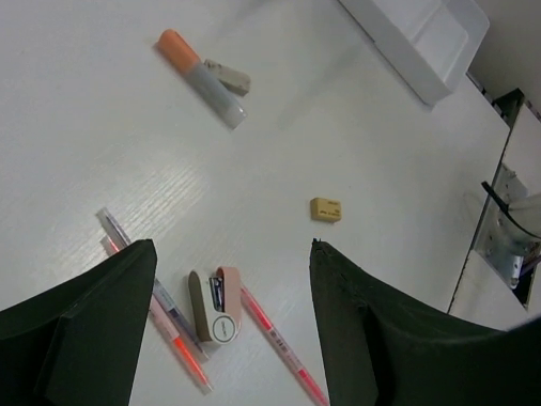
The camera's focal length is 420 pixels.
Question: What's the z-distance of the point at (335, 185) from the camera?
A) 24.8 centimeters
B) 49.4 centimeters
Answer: B

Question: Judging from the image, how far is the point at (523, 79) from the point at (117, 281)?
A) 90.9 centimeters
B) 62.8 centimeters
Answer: A

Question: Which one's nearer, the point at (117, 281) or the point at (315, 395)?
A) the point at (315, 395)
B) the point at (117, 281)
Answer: B

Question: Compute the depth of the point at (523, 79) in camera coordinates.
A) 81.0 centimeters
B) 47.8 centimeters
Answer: A

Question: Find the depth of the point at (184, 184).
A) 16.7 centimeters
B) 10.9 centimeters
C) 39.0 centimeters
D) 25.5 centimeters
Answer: C

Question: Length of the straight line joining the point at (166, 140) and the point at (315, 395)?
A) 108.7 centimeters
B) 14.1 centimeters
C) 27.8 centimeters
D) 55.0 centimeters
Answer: C

